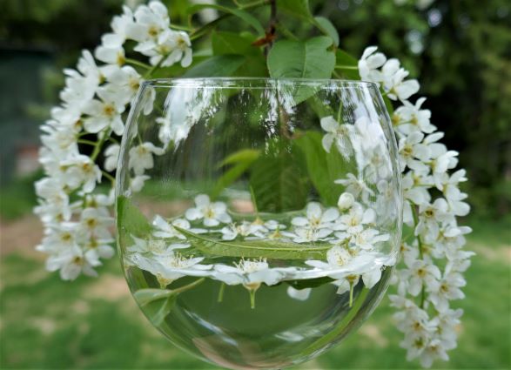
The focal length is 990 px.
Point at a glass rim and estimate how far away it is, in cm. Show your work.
Position in the image: (254, 82)
Opposite edges: (143, 82), (378, 85)
Size in the image = √((378 - 143)² + (85 - 82)²) = 235 px
Actual size ≈ 6.7 cm
Depth = focal length · actual size / size in the image = 990 · 6.7 / 235 = 28.2 cm
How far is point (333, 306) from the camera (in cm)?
29.3
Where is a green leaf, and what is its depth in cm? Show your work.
Position in the image: (254, 247)
Opposite edges: (174, 226), (326, 254)
Size in the image = √((326 - 174)² + (254 - 226)²) = 155 px
Actual size ≈ 4.6 cm
Depth = focal length · actual size / size in the image = 990 · 4.6 / 155 = 29.4 cm
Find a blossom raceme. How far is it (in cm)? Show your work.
Position in the image: (424, 218)
Opposite edges: (395, 59), (445, 359)
Size in the image = √((445 - 395)² + (359 - 59)²) = 304 px
Actual size ≈ 10.3 cm
Depth = focal length · actual size / size in the image = 990 · 10.3 / 304 = 33.5 cm
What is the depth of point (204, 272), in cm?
28.8
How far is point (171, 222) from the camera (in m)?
0.311
